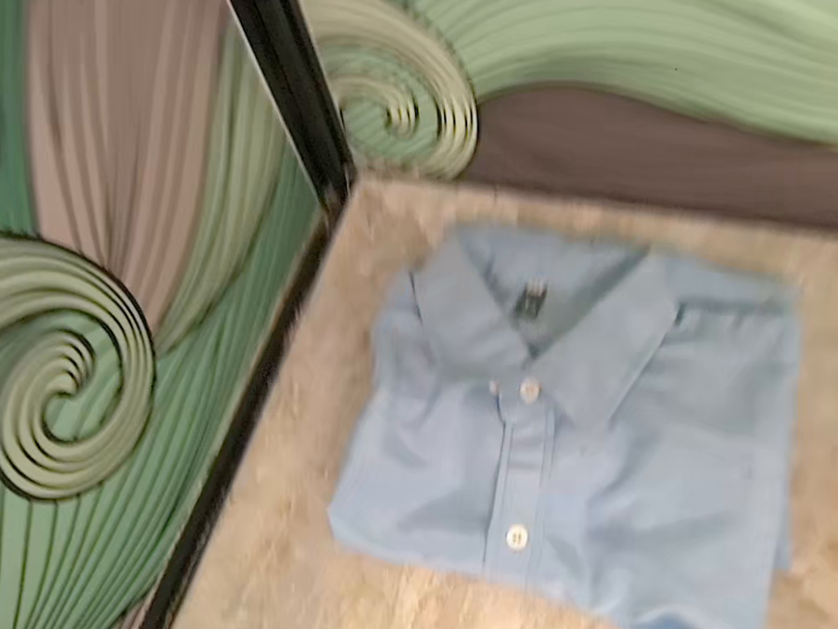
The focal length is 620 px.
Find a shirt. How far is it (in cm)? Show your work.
Position in the image: (568, 458)
Endpoints: (374, 374), (788, 475)
Apparent size = √((788 − 374)² + (475 − 374)²) = 426 px
Physical size ≈ 24.0 cm
Depth = focal length × physical size ÷ apparent size = 620 × 24.0 ÷ 426 = 34.9 cm
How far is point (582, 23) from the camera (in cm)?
39.2
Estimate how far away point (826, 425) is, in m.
0.39
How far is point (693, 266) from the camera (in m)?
0.42
